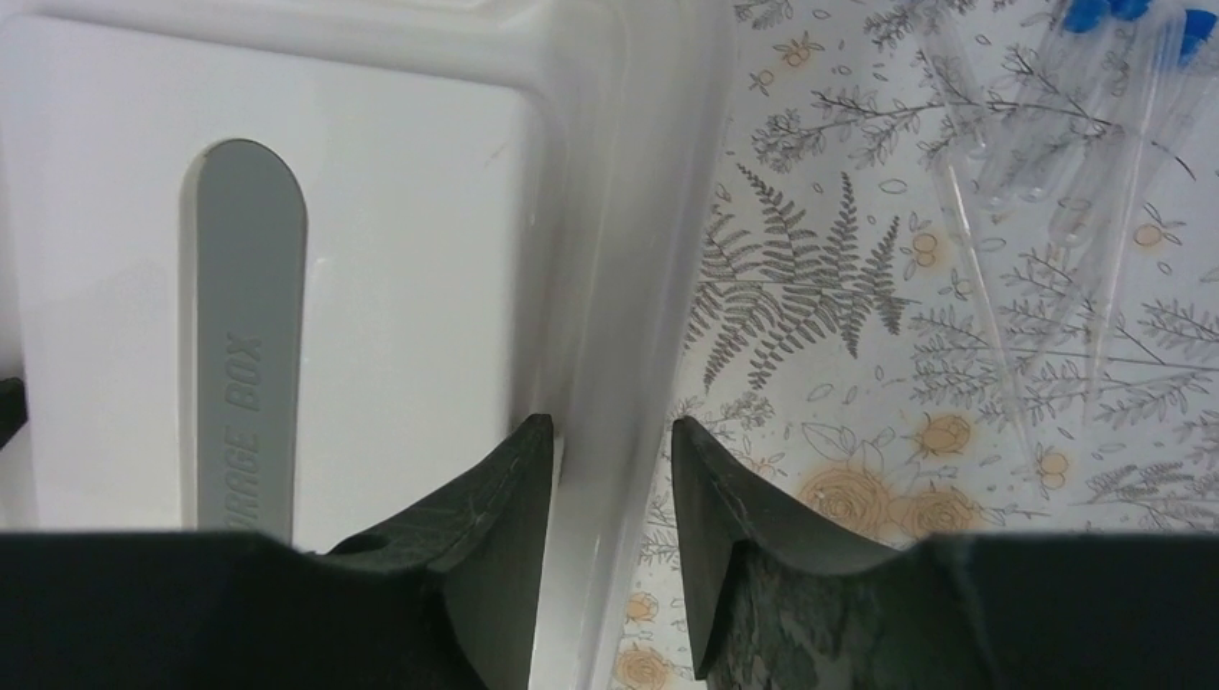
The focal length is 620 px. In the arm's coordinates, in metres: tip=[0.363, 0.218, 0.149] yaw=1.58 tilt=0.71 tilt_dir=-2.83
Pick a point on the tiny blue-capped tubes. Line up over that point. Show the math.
Tiny blue-capped tubes: at (1063, 130)
Going straight down, the gripper lands at: (625, 412)
Gap right in the image ≈ 0.141 m
Gap up in the image ≈ 0.083 m
Image right, in the arm's axes = (cos(yaw), sin(yaw)) = (cos(1.58), sin(1.58)) = (-0.009, 1.000)
Image up, in the arm's axes = (-sin(yaw), cos(yaw)) = (-1.000, -0.009)
Move = gap right × image right + gap up × image up = 0.141 × (-0.009, 1.000) + 0.083 × (-1.000, -0.009) = (-0.084, 0.140) m
Goal = tip + move = (0.363, 0.218) + (-0.084, 0.140) = (0.279, 0.358) m
Distance to move = √((-0.084)² + 0.140²) = 0.163 m
Lined up before the move (within 0.02 m)? 0.163 ≥ 0.02, so no
